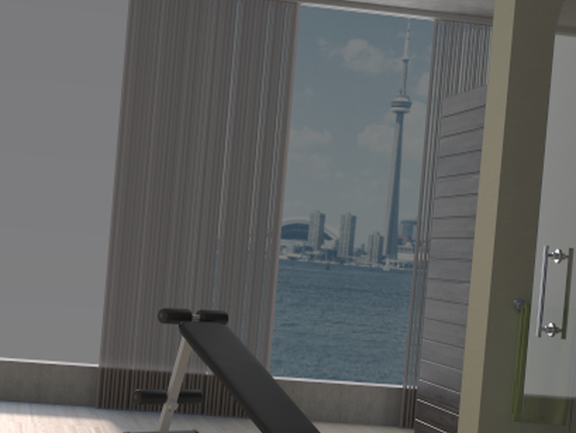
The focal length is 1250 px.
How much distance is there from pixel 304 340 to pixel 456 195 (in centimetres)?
3113

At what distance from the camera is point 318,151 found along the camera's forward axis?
3866cm

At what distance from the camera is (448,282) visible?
7550 mm

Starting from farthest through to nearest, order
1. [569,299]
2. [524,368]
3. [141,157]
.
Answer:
[141,157] → [524,368] → [569,299]

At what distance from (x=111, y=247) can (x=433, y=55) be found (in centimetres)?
248

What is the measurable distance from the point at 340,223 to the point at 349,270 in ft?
4.77

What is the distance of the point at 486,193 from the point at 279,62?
3712 mm

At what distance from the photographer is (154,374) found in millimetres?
7991

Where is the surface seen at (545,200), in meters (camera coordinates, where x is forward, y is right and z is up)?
(4.26, 0.86, 0.05)

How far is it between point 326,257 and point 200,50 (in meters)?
30.4

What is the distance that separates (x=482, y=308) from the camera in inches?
183

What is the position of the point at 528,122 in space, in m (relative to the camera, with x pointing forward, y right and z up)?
(4.63, 0.87, 0.34)

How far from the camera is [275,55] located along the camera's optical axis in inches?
323

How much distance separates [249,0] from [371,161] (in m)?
30.1

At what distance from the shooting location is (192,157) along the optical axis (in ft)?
26.5

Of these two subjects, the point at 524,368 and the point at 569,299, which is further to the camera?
the point at 524,368

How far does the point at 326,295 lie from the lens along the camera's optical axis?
38344 mm

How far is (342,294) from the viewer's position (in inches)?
1503

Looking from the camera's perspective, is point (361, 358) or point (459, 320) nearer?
point (459, 320)

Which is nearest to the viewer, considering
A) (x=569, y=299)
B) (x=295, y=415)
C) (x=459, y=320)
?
(x=569, y=299)

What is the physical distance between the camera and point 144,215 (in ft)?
26.4

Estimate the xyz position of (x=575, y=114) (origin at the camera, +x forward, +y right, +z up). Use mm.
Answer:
(4109, 919, 323)

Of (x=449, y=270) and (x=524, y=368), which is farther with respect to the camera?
(x=449, y=270)
